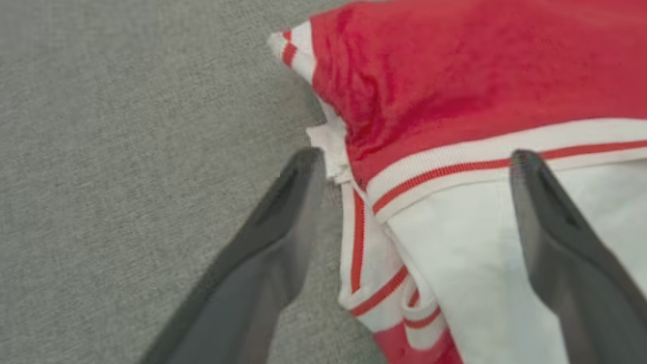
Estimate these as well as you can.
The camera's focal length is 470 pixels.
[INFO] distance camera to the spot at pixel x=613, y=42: 6.6 inches.
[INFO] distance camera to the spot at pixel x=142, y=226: 8.0 inches.
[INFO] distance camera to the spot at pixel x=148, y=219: 8.0 inches.
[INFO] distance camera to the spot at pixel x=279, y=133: 8.2 inches.
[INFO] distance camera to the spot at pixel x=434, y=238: 6.0 inches.
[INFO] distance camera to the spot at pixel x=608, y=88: 6.5 inches.
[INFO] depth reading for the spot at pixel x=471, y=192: 6.2 inches.
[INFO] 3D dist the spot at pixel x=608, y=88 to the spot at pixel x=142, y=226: 7.5 inches.
